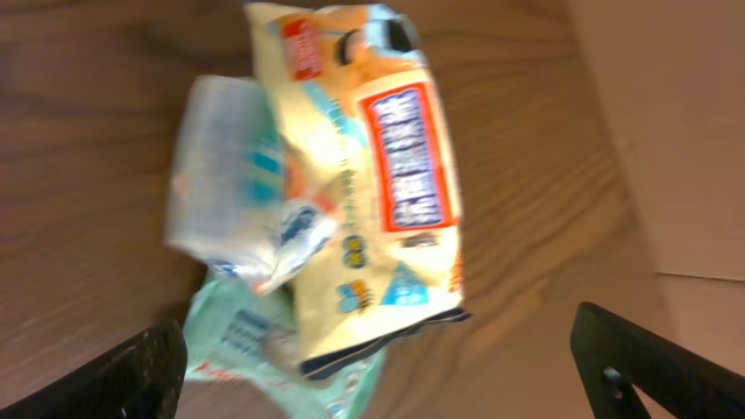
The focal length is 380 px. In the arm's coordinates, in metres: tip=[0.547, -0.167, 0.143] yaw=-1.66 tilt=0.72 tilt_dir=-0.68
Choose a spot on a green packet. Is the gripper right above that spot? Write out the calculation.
Green packet: at (243, 338)
Where the gripper would land: (276, 305)
Offset right in the picture ~ -0.015 m
Offset up in the picture ~ -0.015 m
Picture right, in the arm's axes = (cos(yaw), sin(yaw)) = (cos(-1.66), sin(-1.66)) = (-0.089, -0.996)
Picture up, in the arm's axes = (-sin(yaw), cos(yaw)) = (0.996, -0.089)
Move = offset right * picture right + offset up * picture up = -0.015 * (-0.089, -0.996) + (-0.015) * (0.996, -0.089) = (-0.014, 0.016) m
Target = tip + move = (0.547, -0.167) + (-0.014, 0.016) = (0.533, -0.151) m
Distance to move = sqrt((-0.014)**2 + 0.016**2) = 0.021 m
Lined up (within 0.02 m)? 0.021 >= 0.02, so no
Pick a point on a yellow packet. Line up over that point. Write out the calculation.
Yellow packet: at (373, 175)
Where the gripper would land: (276, 305)
Offset right in the picture ~ 0.052 m
Offset up in the picture ~ 0.073 m
Picture right, in the arm's axes = (cos(yaw), sin(yaw)) = (cos(-1.66), sin(-1.66)) = (-0.089, -0.996)
Picture up, in the arm's axes = (-sin(yaw), cos(yaw)) = (0.996, -0.089)
Move = offset right * picture right + offset up * picture up = 0.052 * (-0.089, -0.996) + 0.073 * (0.996, -0.089) = (0.068, -0.058) m
Target = tip + move = (0.547, -0.167) + (0.068, -0.058) = (0.615, -0.225) m
Distance to move = sqrt(0.068**2 + (-0.058)**2) = 0.089 m
Lined up already (within 0.02 m)? 0.089 >= 0.02, so no
